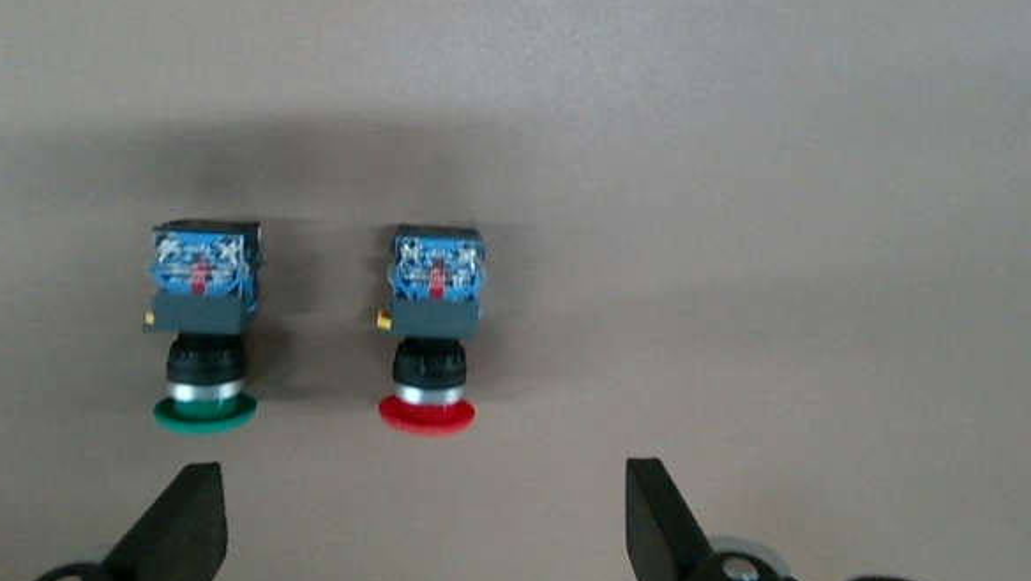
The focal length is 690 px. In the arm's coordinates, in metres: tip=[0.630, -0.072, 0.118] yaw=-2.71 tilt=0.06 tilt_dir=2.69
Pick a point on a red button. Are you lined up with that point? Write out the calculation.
Red button: pixel (431, 320)
Spot straight below the gripper: (429, 342)
Error right in the image ≈ 0.001 m
Error up in the image ≈ 0.009 m
Image right, in the arm's axes = (cos(yaw), sin(yaw)) = (cos(-2.71), sin(-2.71)) = (-0.908, -0.418)
Image up, in the arm's axes = (-sin(yaw), cos(yaw)) = (0.418, -0.908)
Move = error right × image right + error up × image up = 0.001 × (-0.908, -0.418) + 0.009 × (0.418, -0.908) = (0.003, -0.009) m
New position = tip + move = (0.630, -0.072) + (0.003, -0.009) = (0.633, -0.081) m
Length of the move = √(0.003² + (-0.009)²) = 0.009 m
Lined up (within 0.02 m)? 0.009 < 0.02, so yes
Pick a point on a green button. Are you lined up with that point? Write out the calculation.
Green button: pixel (207, 327)
Spot straight below the gripper: (429, 342)
Error right in the image ≈ -0.082 m
Error up in the image ≈ 0.008 m
Image right, in the arm's axes = (cos(yaw), sin(yaw)) = (cos(-2.71), sin(-2.71)) = (-0.908, -0.418)
Image up, in the arm's axes = (-sin(yaw), cos(yaw)) = (0.418, -0.908)
Move = error right × image right + error up × image up = -0.082 × (-0.908, -0.418) + 0.008 × (0.418, -0.908) = (0.078, 0.027) m
New position = tip + move = (0.630, -0.072) + (0.078, 0.027) = (0.708, -0.045) m
Length of the move = √(0.078² + 0.027²) = 0.083 m
Lined up (within 0.02 m)? 0.083 ≥ 0.02, so no
